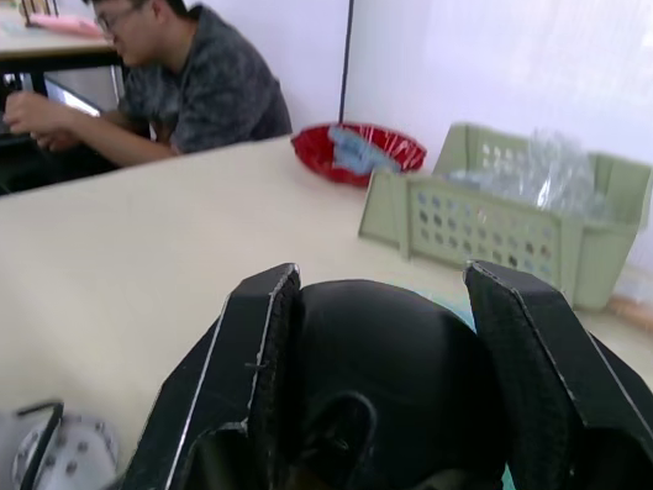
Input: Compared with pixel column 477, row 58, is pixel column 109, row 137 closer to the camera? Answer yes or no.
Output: no
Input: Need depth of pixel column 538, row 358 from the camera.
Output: Roughly 6.3 centimeters from the viewpoint.
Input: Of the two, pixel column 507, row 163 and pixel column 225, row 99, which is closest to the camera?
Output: Pixel column 507, row 163 is the nearer one.
